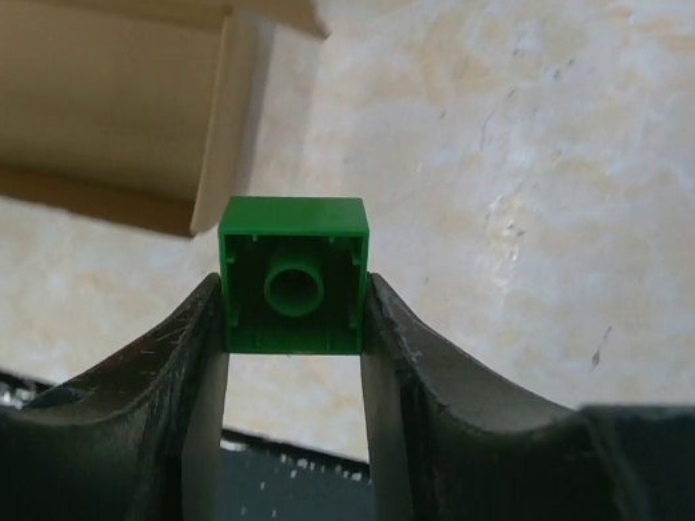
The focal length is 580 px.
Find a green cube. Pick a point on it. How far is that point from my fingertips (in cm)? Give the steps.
Where the fingertips would meet: pixel (298, 284), depth ≈ 14.9 cm
Green cube: pixel (291, 237), depth ≈ 13.5 cm
Forward = object depth − fingertip depth = 13.5 − 14.9 = -1.4 cm
Right of the fingertips ≈ -0.1 cm
Down from the fingertips ≈ -1.3 cm
Distance = √(forward² + right² + down²) = √((-1.4)² + (-0.1)² + (-1.3)²) = 1.9 cm
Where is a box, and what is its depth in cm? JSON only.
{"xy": [32, 28], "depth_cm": 28.4}
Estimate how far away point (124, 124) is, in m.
0.29
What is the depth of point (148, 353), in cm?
9.2
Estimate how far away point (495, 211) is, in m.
0.28
